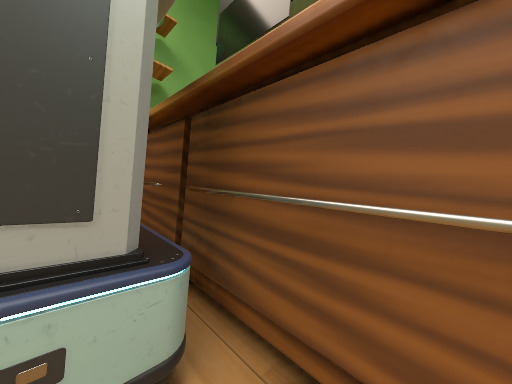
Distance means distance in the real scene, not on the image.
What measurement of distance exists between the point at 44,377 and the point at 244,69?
2.031 ft

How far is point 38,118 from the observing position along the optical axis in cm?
24.3

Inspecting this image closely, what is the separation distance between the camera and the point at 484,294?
222 mm

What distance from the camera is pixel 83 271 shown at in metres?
0.278

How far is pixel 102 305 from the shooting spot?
0.272 m

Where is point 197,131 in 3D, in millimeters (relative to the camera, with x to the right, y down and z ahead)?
(-208, -215, 693)

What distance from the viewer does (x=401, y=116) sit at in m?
0.284

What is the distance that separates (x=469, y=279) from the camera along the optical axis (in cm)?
23.0

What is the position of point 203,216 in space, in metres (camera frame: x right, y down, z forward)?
(-0.171, 0.080, 0.636)

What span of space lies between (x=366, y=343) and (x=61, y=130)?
0.531 m

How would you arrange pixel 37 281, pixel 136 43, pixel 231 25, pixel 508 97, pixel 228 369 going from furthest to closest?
pixel 231 25, pixel 228 369, pixel 136 43, pixel 37 281, pixel 508 97

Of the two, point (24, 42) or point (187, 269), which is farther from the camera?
point (187, 269)

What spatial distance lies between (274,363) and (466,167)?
53.2 centimetres

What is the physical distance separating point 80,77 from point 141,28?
0.131m

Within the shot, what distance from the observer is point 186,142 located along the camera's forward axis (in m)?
0.778

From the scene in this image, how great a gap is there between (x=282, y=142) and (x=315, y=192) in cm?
13.7

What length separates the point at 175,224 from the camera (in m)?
0.775

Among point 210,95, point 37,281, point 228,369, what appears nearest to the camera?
point 37,281

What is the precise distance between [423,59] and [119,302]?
55.4 cm

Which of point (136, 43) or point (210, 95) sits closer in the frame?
point (136, 43)

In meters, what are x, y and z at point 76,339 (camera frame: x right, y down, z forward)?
(-0.234, 0.192, 0.254)

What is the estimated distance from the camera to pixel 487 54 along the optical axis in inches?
9.05

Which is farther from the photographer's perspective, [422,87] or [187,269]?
[187,269]
